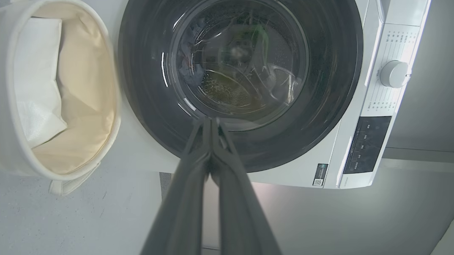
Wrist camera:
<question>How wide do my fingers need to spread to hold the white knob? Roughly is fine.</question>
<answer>~0.05m</answer>
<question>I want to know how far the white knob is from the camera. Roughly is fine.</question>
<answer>~0.44m</answer>
